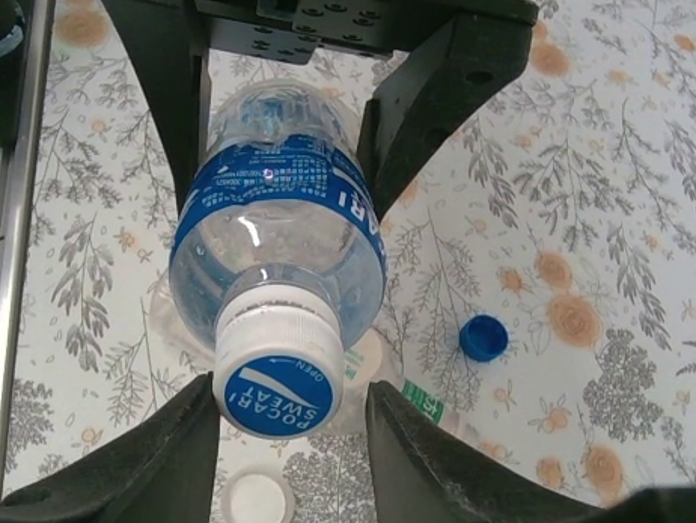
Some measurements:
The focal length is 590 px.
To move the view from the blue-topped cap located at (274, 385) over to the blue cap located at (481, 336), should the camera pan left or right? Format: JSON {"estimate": "right"}
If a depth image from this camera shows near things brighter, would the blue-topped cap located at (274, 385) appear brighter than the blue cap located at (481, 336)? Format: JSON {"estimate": "yes"}
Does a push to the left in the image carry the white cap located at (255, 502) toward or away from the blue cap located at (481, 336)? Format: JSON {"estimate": "away from"}
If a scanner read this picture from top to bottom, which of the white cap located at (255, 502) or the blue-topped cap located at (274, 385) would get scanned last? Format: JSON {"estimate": "the white cap"}
